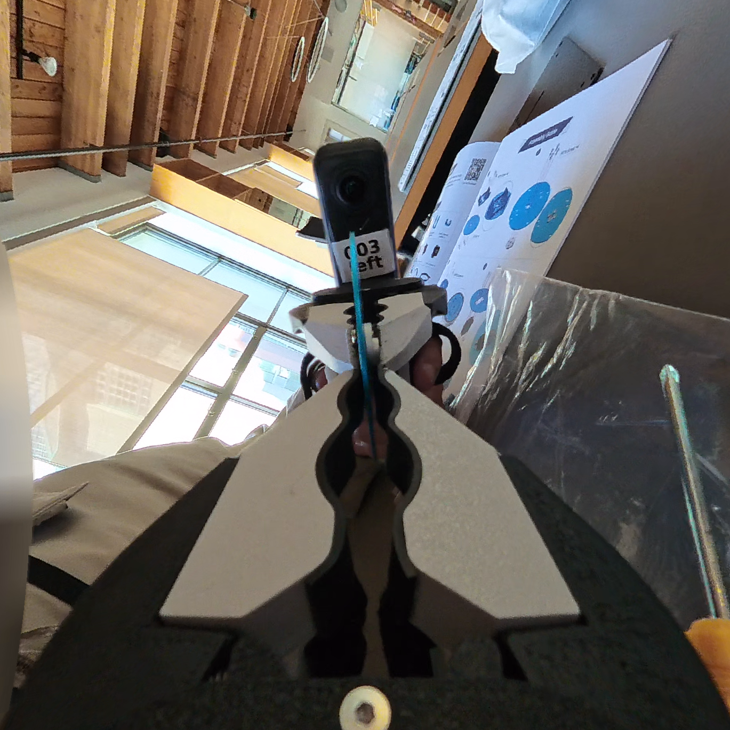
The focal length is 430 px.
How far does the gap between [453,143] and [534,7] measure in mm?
566

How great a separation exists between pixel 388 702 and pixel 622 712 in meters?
0.029

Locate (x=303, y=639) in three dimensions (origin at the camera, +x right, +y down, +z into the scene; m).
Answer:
(-0.011, 0.048, 0.069)

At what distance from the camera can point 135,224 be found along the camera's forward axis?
417.0cm

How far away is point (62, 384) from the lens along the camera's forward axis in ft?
7.344

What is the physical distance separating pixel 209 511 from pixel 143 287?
3.607 m

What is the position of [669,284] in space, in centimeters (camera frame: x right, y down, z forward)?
(11.0, -2.8, 15.8)

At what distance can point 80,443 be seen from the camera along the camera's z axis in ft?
6.645

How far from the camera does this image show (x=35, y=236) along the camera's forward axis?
3.063m

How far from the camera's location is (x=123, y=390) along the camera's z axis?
7.852 feet

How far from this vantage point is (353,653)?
0.263 metres

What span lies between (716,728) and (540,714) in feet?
0.073

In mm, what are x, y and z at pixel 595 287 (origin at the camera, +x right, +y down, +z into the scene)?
(106, -34, 201)

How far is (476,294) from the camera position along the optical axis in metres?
0.342

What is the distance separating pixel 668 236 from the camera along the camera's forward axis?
17.0 cm

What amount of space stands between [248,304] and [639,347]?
14.358 feet

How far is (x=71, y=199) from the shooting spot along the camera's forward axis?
3.850 metres
